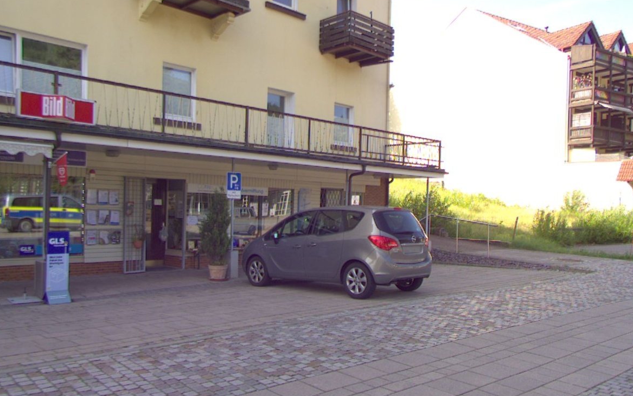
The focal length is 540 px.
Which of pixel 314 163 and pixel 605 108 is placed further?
pixel 605 108

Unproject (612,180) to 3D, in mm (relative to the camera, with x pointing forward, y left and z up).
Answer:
(39026, -20897, 1187)

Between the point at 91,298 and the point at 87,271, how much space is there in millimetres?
2570

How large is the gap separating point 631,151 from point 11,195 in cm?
4790

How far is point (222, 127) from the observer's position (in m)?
14.6

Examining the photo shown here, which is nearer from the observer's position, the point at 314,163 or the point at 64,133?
the point at 64,133

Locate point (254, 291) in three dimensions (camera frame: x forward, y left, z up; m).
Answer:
(10.19, 1.19, -1.72)

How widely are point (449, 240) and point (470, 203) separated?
15.6 m

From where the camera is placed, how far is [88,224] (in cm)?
1190

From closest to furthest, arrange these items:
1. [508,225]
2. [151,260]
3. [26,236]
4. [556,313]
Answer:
[556,313], [26,236], [151,260], [508,225]

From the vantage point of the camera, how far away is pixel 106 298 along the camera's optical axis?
972cm

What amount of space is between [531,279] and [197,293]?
7.51m

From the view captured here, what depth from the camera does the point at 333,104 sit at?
1759 cm

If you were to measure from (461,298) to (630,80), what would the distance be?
44991 mm

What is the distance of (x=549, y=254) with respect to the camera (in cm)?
1796

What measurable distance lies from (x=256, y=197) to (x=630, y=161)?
30.7m

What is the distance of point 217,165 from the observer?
45.1 feet

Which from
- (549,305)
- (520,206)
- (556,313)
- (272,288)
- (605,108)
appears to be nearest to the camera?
(556,313)

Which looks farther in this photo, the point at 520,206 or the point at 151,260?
the point at 520,206

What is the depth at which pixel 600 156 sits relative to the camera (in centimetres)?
4377

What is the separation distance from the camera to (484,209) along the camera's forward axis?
119ft

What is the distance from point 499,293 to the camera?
32.9ft

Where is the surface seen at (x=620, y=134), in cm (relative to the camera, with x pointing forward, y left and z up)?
(4185, -2290, 457)
